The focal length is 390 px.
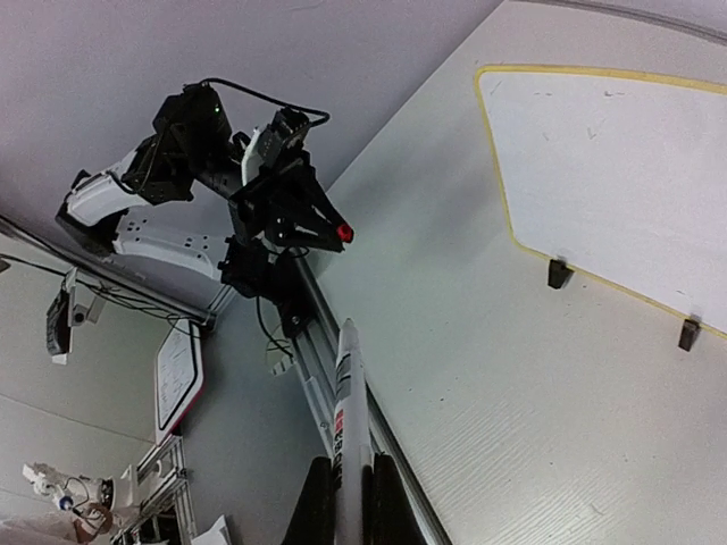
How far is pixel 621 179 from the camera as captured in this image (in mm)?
248

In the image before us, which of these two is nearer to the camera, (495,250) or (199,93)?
(199,93)

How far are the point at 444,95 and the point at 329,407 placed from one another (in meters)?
0.58

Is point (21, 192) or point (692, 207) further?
point (21, 192)

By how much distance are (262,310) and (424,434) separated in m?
0.45

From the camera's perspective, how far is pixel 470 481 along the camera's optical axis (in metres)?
0.37

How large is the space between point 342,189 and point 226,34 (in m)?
0.38

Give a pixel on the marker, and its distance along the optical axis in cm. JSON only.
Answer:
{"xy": [350, 392], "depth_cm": 12.1}

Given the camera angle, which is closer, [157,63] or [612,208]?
[612,208]

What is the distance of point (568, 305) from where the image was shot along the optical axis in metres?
0.38

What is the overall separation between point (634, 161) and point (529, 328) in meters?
0.22

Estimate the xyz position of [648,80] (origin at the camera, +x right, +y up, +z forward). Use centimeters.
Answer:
(18.4, 12.1, 17.9)

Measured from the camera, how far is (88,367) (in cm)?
134.5

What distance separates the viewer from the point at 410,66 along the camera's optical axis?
0.73 m

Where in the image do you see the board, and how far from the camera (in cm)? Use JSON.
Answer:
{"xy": [613, 170], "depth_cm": 24.9}

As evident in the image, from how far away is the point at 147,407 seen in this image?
154.3cm

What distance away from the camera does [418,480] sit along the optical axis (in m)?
0.41

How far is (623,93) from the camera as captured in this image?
200 mm

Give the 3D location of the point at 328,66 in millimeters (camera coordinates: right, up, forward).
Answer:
(-51, 395, 680)
